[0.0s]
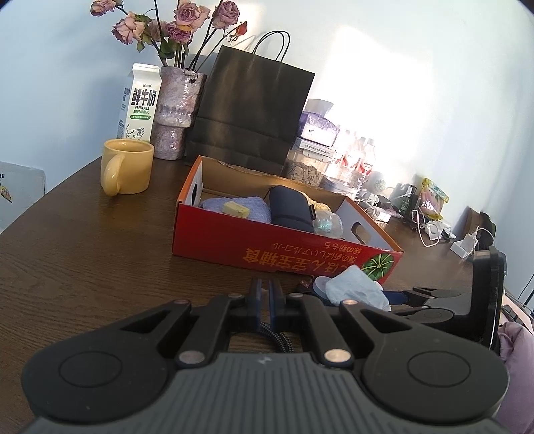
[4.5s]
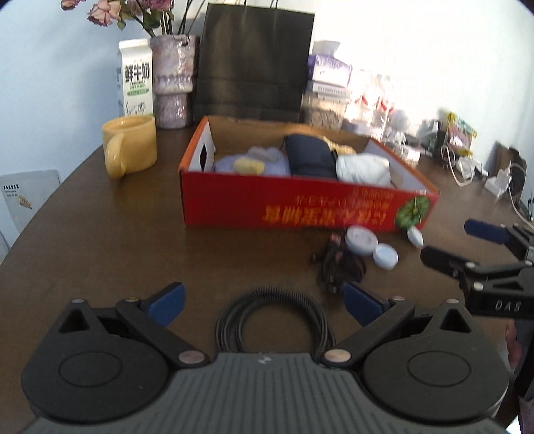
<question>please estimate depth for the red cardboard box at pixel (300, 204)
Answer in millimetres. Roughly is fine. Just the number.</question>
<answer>264</answer>
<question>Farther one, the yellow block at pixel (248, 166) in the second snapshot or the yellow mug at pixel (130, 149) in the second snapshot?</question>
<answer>yellow mug</answer>
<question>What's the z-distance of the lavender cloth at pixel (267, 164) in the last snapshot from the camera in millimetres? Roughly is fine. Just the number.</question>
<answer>311</answer>
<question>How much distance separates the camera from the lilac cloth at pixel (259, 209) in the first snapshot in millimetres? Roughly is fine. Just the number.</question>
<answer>363</answer>
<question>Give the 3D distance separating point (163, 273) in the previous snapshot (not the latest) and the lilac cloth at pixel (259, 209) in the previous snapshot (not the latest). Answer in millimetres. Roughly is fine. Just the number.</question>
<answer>167</answer>
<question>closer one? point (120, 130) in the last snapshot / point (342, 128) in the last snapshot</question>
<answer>point (120, 130) in the last snapshot</answer>
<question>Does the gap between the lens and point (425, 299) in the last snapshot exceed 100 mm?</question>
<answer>Yes</answer>
